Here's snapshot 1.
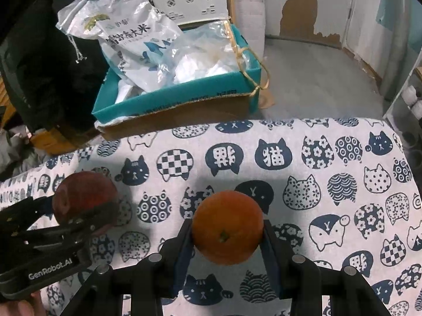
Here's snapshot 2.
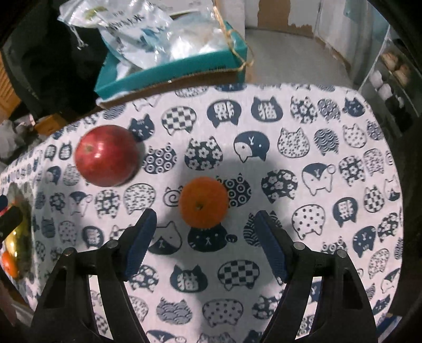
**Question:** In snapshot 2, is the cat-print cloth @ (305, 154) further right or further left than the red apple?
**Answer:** right

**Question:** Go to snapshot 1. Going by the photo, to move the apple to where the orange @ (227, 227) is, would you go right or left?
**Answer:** right

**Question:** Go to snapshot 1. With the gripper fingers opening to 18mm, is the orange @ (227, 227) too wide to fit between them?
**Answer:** yes

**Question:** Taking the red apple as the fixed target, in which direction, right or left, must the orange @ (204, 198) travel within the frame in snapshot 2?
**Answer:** left

